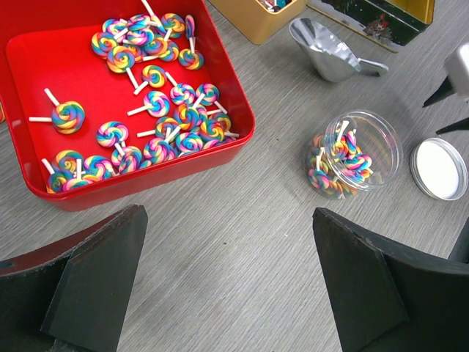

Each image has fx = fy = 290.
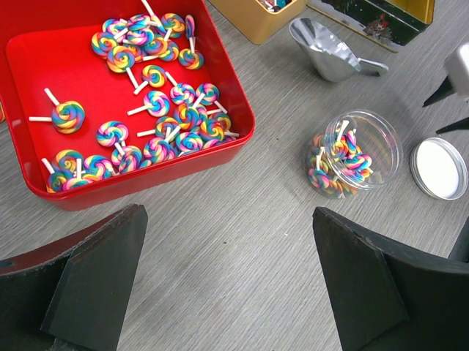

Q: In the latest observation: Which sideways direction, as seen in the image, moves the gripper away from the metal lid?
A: left
